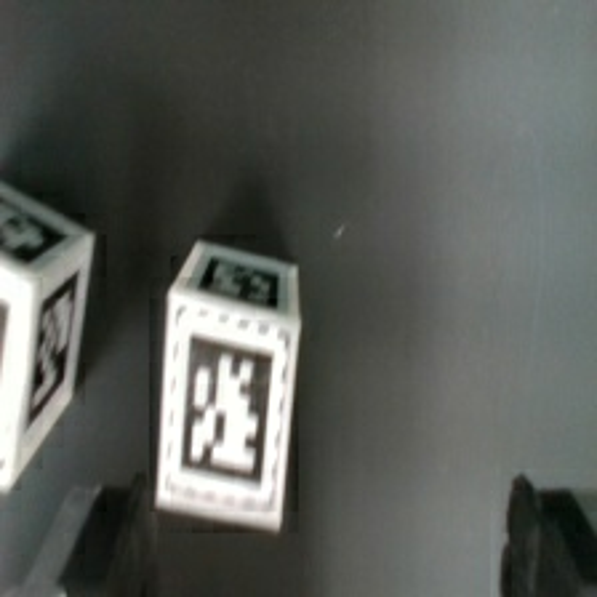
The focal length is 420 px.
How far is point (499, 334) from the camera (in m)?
0.13
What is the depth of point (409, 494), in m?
0.14
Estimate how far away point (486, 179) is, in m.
0.13
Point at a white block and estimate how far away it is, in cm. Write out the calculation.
Location: (233, 331)
Opposite edges: (163, 379), (291, 391)
Size in the image = √((291 − 163)² + (391 − 379)²) = 129 px
Physical size ≈ 3.0 cm
Depth = focal length × physical size / size in the image = 420 × 3.0 / 129 = 9.8 cm
